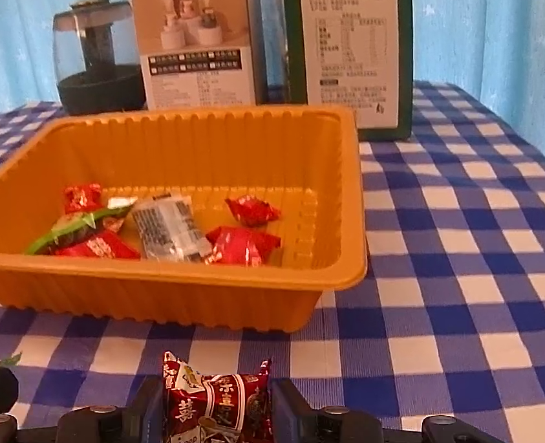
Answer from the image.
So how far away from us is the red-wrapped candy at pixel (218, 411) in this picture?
About 12.8 centimetres from the camera.
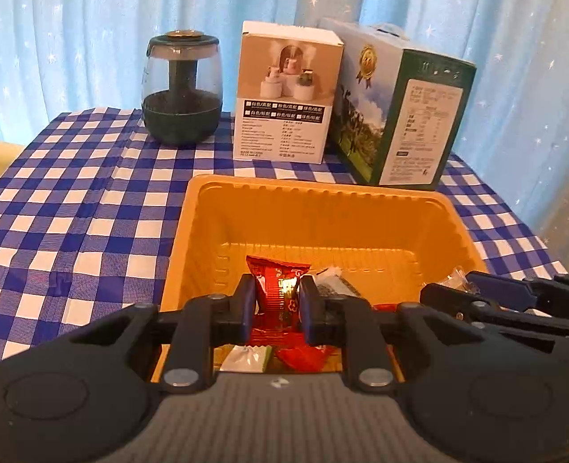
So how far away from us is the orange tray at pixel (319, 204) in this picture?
About 32.1 centimetres from the camera.
